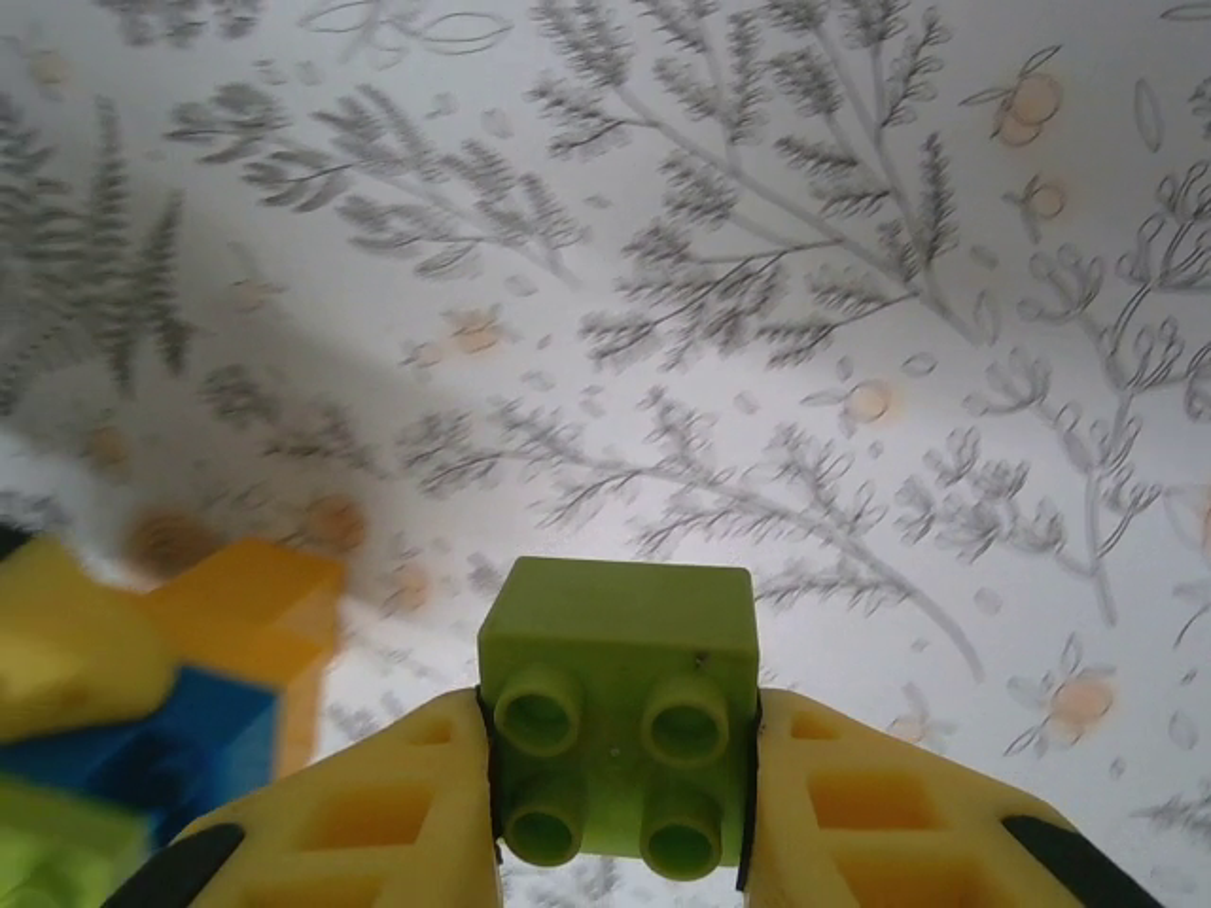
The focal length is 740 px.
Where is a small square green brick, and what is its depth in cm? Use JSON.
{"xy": [621, 661], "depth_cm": 8.1}
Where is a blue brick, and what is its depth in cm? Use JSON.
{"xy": [163, 757], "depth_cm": 13.3}
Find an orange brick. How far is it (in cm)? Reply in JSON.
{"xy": [246, 606], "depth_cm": 17.8}
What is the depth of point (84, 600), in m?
0.139
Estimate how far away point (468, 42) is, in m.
0.166
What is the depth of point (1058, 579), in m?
0.175
